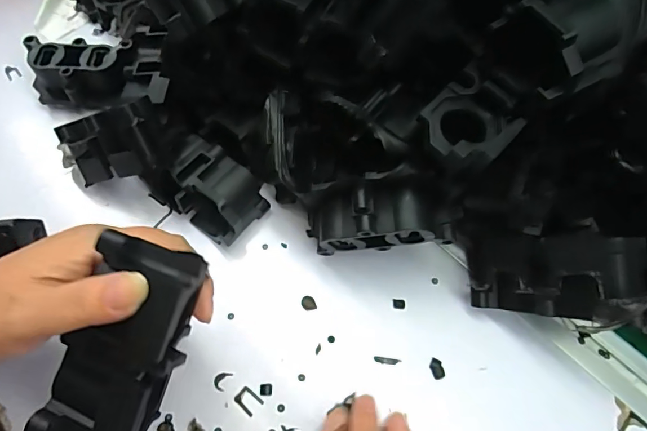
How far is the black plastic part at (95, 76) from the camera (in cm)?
40.4
